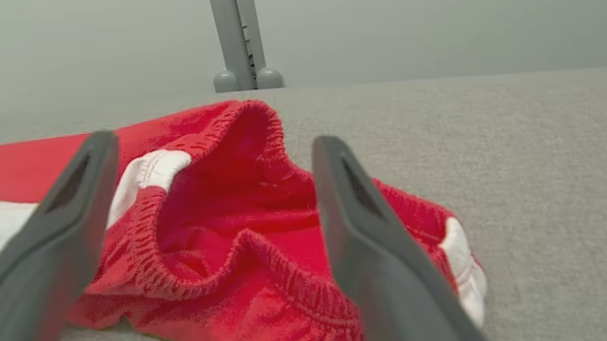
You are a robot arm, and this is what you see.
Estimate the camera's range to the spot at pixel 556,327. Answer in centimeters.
Its depth is about 22.5cm.

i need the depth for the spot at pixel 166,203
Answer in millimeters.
Approximately 235mm.

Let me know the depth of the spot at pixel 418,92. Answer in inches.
15.7in or so.

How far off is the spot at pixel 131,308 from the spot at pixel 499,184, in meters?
0.206m or so.

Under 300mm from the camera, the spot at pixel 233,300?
Yes

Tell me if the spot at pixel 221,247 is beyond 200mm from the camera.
Yes

